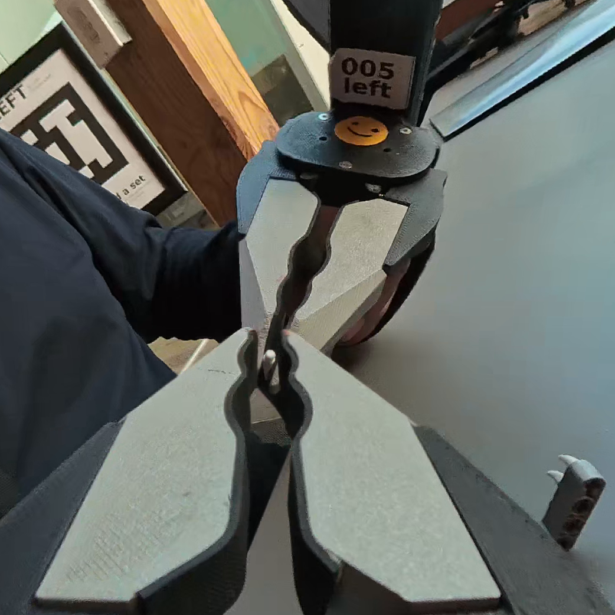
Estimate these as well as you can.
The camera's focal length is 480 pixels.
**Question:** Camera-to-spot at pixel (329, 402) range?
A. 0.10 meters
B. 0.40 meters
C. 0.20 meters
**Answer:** A

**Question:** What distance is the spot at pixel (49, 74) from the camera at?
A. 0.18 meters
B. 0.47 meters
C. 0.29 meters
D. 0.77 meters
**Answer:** D

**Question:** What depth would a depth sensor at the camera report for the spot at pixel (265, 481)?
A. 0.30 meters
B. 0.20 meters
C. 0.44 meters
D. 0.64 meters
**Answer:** A

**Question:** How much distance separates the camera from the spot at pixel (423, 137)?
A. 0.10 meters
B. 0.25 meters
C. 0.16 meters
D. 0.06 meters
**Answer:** B

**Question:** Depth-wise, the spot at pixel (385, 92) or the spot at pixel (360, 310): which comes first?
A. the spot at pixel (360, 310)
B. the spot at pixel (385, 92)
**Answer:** A

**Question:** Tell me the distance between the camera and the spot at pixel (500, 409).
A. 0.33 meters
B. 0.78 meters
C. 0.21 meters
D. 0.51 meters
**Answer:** C

